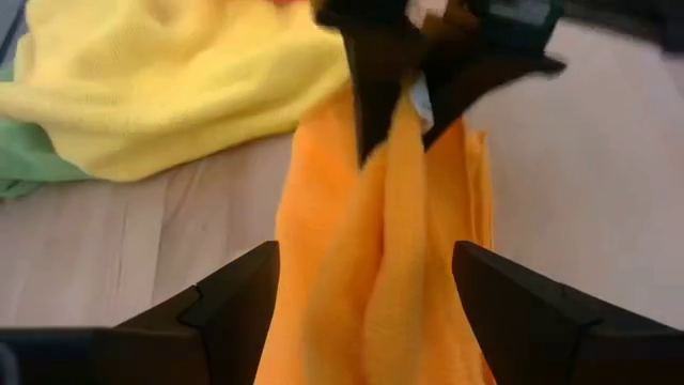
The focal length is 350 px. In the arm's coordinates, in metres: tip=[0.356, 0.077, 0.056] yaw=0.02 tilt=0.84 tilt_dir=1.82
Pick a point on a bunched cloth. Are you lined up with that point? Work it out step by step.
Bunched cloth: pixel (385, 268)
Where the gripper would land if lowered straight down: (376, 258)
Gap right in the picture: about 0.004 m
Gap up in the picture: about -0.004 m
Picture right, in the arm's axes = (cos(yaw), sin(yaw)) = (cos(0.02), sin(0.02)) = (1.000, 0.020)
Picture up, in the arm's axes = (-sin(yaw), cos(yaw)) = (-0.020, 1.000)
Move = gap right * picture right + gap up * picture up = 0.004 * (1.000, 0.020) + (-0.004) * (-0.020, 1.000) = (0.004, -0.004) m
New position = tip + move = (0.356, 0.077) + (0.004, -0.004) = (0.360, 0.073) m
Distance to move = sqrt(0.004^2 + (-0.004)^2) = 0.006 m
Lined up (within 0.02 m)? 0.006 < 0.02, so yes
